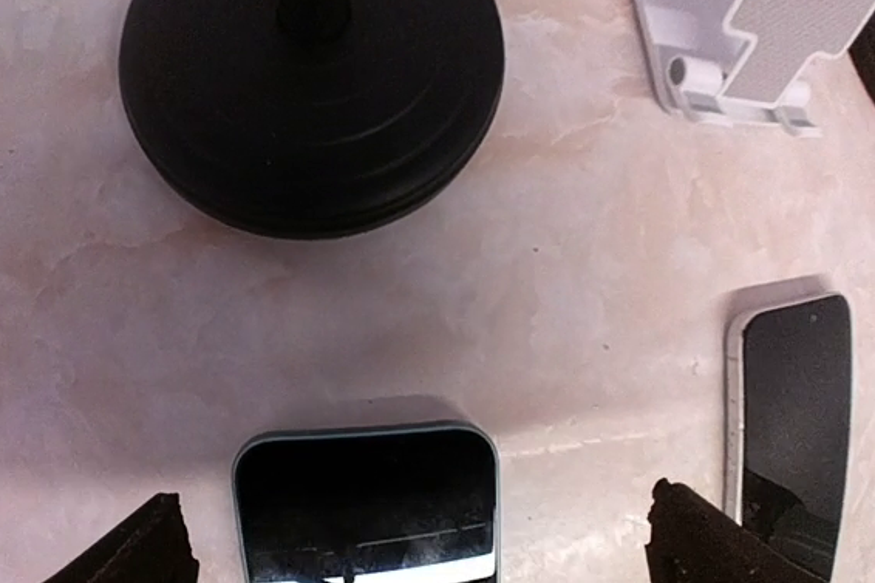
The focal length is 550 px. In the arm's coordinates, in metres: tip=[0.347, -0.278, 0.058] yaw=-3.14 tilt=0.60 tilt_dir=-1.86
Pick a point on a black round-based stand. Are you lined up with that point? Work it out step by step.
Black round-based stand: at (313, 50)
Going straight down, the gripper lands at: (387, 470)
Error right in the picture ≈ -0.020 m
Error up in the picture ≈ 0.110 m
Picture right, in the arm's axes = (cos(yaw), sin(yaw)) = (cos(-3.14), sin(-3.14)) = (-1.000, -0.002)
Picture up, in the arm's axes = (-sin(yaw), cos(yaw)) = (0.002, -1.000)
Move = error right · picture right + error up · picture up = -0.020 · (-1.000, -0.002) + 0.110 · (0.002, -1.000) = (0.020, -0.110) m
Goal = tip + move = (0.347, -0.278) + (0.020, -0.110) = (0.367, -0.388) m
Length of the move = √(0.020² + (-0.110)²) = 0.112 m
Lined up (within 0.02 m)? 0.112 ≥ 0.02, so no
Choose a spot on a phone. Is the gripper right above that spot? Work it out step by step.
Phone: at (787, 348)
Going straight down, the gripper lands at: (387, 470)
Error right in the picture ≈ 0.145 m
Error up in the picture ≈ 0.023 m
Picture right, in the arm's axes = (cos(yaw), sin(yaw)) = (cos(-3.14), sin(-3.14)) = (-1.000, -0.002)
Picture up, in the arm's axes = (-sin(yaw), cos(yaw)) = (0.002, -1.000)
Move = error right · picture right + error up · picture up = 0.145 · (-1.000, -0.002) + 0.023 · (0.002, -1.000) = (-0.145, -0.023) m
Goal = tip + move = (0.347, -0.278) + (-0.145, -0.023) = (0.202, -0.301) m
Length of the move = √((-0.145)² + (-0.023)²) = 0.147 m
Lined up (within 0.02 m)? 0.147 ≥ 0.02, so no
